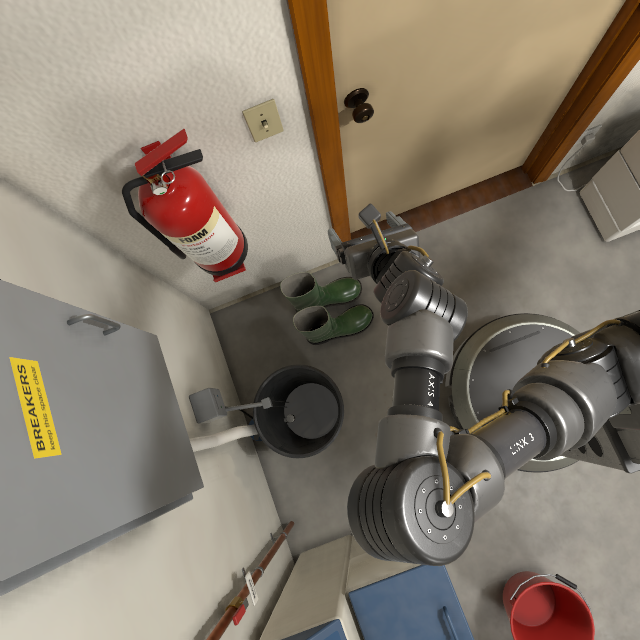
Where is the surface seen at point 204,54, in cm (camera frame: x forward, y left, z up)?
(83.2, 19.3, 44.4)

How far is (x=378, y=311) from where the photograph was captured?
207.2 cm

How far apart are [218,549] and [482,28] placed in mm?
1419

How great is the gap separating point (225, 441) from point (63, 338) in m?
0.867

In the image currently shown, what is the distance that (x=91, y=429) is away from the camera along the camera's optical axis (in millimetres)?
678

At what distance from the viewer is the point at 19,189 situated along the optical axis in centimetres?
98.0

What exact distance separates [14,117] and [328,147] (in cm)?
66.9

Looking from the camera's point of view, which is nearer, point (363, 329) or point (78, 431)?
point (78, 431)

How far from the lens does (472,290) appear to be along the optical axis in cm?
205.0

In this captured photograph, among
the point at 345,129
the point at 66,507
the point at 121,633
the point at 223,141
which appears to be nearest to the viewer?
the point at 66,507

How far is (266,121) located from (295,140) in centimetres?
13.1

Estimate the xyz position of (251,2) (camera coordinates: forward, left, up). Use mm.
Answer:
(770, 106, 491)

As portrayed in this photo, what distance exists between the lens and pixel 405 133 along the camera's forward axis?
1.495 meters

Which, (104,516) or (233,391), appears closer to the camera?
(104,516)

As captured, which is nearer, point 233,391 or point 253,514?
point 253,514

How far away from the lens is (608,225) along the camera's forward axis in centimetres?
194.4

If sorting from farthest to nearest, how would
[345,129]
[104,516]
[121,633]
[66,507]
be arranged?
[345,129] → [121,633] → [104,516] → [66,507]

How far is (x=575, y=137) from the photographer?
1.760 m

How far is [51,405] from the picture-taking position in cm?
61.2

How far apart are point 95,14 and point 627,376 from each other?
89.2 cm

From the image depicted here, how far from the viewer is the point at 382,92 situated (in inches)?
49.47

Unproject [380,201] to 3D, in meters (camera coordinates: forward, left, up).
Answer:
(1.920, -0.234, 0.458)

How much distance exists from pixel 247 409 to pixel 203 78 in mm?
1418
